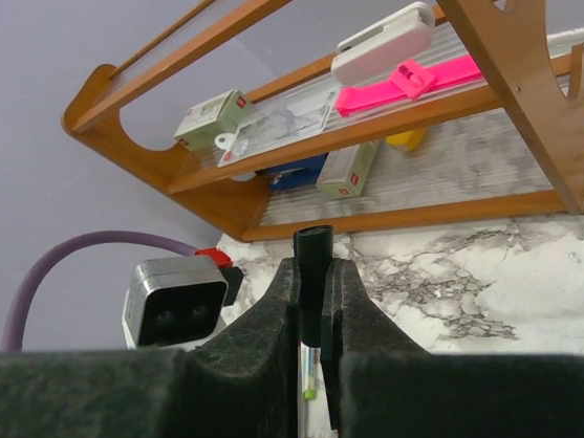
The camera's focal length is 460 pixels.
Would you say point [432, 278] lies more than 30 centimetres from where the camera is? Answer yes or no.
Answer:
Yes
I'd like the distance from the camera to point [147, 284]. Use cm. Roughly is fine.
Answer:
Estimated at 22 centimetres.
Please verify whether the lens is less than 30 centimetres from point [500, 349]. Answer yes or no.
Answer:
No
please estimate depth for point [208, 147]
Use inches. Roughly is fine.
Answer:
I'd estimate 24 inches.
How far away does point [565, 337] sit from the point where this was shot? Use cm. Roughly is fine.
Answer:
Around 33 centimetres.
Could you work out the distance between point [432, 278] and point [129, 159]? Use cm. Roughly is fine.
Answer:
Around 40 centimetres.
